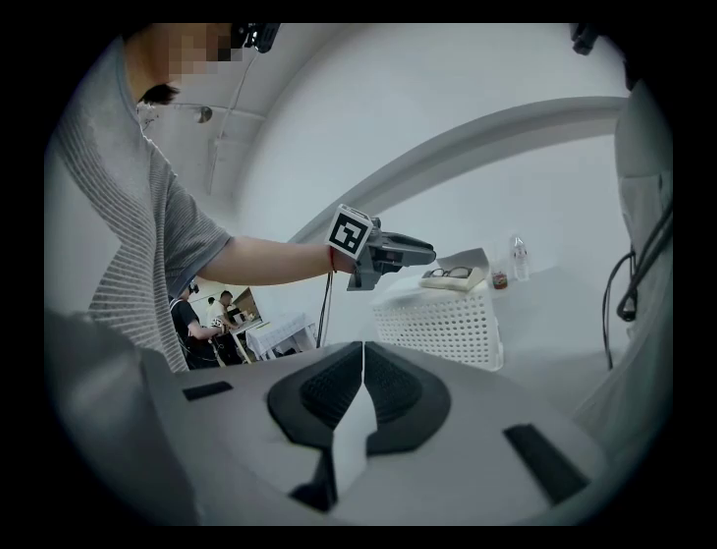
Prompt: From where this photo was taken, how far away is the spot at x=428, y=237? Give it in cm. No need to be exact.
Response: 71 cm

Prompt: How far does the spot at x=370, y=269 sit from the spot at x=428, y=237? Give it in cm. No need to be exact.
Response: 58 cm

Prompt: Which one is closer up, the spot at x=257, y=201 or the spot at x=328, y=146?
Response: the spot at x=328, y=146

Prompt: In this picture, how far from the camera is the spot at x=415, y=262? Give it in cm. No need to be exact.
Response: 27 cm

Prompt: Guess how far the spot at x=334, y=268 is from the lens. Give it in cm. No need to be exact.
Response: 29 cm

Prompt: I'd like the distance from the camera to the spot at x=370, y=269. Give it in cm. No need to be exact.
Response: 27 cm

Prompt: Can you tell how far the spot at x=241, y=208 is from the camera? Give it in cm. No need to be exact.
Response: 168 cm

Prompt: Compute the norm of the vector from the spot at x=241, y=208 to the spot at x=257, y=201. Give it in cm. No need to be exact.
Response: 68 cm

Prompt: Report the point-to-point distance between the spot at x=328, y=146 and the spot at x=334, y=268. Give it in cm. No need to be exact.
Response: 87 cm

